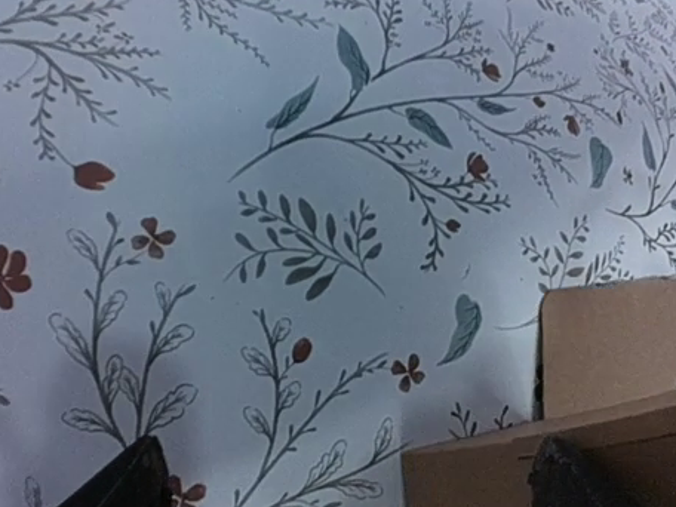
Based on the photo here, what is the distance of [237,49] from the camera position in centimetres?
16.4

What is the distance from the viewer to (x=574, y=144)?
23.1cm

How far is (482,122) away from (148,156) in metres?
0.137

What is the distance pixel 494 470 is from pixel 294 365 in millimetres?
66

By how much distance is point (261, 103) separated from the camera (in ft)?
0.539

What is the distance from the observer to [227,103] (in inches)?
6.26

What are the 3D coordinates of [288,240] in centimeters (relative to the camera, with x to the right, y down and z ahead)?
(-1.6, -0.4, 15.9)

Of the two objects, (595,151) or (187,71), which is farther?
(595,151)

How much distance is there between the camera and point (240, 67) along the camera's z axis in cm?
16.4

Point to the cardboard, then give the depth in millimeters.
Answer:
(651, 448), 75 millimeters

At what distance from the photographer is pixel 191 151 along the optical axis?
15.1cm

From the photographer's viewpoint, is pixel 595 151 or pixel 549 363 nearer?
pixel 549 363

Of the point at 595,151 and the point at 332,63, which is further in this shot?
the point at 595,151

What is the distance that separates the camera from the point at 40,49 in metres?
0.135

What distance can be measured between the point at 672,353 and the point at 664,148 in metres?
0.135

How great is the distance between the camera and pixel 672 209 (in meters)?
0.264

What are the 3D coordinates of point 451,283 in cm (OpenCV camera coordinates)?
(4.1, 1.1, 18.2)

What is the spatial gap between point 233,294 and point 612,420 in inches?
4.22
